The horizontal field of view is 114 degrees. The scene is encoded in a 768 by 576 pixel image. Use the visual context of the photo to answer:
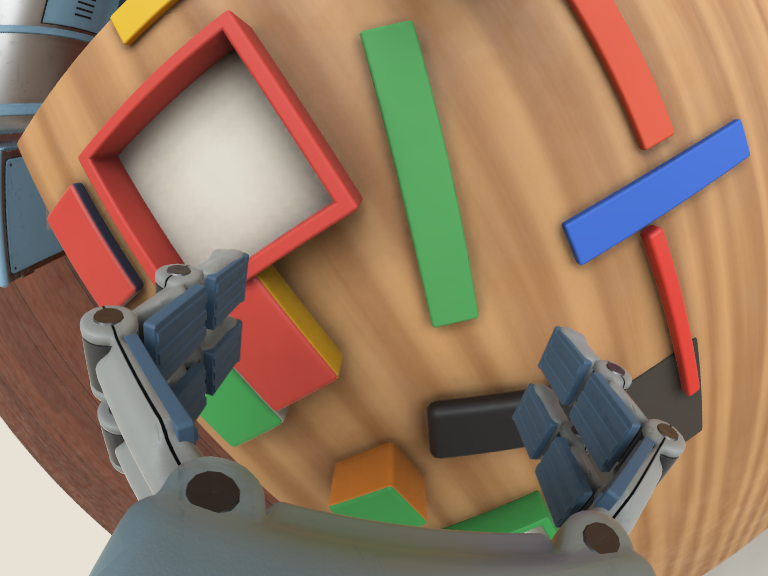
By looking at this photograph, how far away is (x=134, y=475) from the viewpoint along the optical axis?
7.2cm

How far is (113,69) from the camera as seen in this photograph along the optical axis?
0.606 feet

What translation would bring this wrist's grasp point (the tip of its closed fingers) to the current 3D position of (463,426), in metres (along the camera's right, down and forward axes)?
(0.051, 0.073, 0.102)

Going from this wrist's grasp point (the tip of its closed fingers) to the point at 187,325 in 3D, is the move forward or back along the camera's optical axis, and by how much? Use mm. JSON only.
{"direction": "back", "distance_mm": 52}

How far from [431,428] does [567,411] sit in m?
0.099

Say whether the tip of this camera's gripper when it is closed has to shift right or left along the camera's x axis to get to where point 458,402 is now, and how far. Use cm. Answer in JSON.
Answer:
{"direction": "right", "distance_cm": 4.7}

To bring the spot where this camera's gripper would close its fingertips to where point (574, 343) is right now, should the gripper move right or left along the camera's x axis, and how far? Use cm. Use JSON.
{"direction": "right", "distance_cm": 6.6}

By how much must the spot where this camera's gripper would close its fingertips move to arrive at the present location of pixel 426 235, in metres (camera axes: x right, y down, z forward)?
(0.020, -0.052, 0.068)

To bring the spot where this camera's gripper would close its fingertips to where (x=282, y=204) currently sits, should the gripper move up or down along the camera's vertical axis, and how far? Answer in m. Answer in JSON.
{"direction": "up", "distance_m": 0.070}

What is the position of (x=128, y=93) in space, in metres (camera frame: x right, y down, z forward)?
(-0.168, -0.128, 0.191)

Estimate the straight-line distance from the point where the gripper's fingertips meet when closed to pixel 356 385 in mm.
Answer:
124

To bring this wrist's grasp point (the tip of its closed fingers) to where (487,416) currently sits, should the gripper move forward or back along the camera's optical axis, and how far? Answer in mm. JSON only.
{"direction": "forward", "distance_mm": 99}

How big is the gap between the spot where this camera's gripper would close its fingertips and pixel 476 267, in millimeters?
103

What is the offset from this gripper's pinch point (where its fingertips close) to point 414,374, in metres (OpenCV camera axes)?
(0.017, 0.037, 0.109)

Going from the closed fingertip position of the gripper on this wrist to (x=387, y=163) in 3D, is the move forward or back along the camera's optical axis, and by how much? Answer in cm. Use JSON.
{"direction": "forward", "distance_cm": 6.2}

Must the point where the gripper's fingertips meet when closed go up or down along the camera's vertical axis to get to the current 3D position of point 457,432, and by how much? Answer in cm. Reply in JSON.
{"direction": "down", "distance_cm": 7.8}

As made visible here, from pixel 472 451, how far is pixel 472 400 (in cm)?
4.2

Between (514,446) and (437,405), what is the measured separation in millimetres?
69

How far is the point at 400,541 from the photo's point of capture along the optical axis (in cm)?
4.7

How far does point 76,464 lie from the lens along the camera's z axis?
56.03 inches
